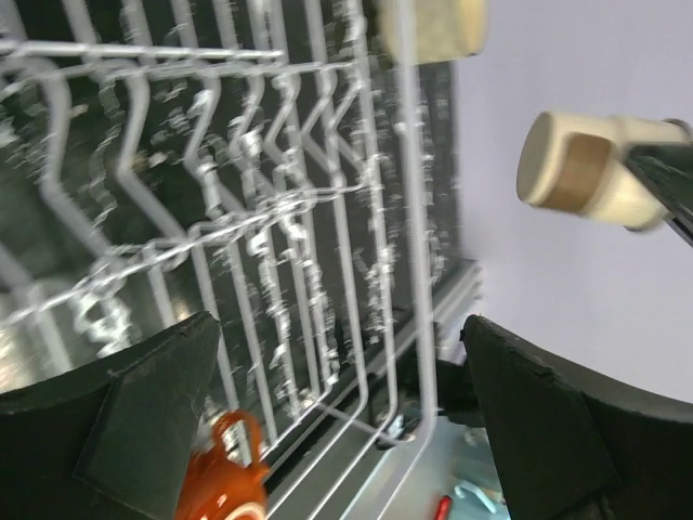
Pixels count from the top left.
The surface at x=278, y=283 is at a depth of 361 millimetres.
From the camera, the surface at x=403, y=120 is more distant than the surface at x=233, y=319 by 186 millimetres.
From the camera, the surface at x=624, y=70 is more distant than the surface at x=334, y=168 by 166 millimetres.
